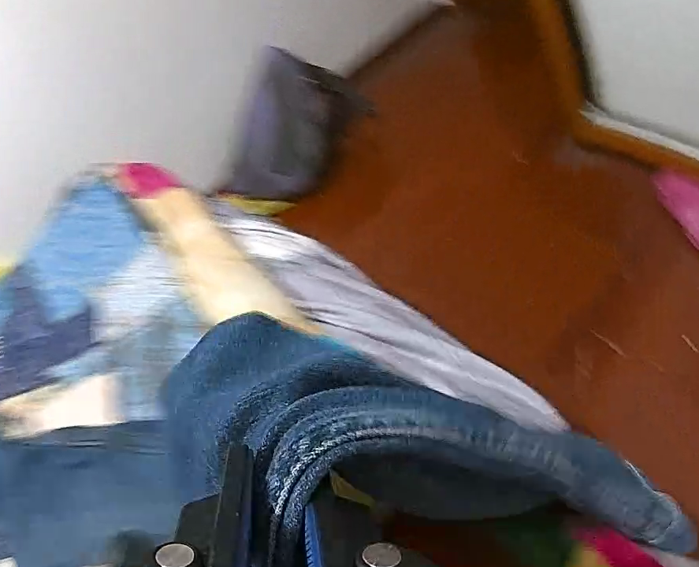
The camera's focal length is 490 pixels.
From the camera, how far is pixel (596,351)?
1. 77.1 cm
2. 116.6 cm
1
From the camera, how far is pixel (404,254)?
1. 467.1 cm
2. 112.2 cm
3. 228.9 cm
2
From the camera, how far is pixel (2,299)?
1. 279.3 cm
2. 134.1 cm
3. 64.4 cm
3
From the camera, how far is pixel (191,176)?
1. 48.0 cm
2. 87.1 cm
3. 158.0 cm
3
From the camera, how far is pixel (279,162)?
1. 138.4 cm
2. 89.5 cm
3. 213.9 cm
1
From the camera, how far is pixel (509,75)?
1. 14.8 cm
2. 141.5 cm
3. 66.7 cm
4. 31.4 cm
2
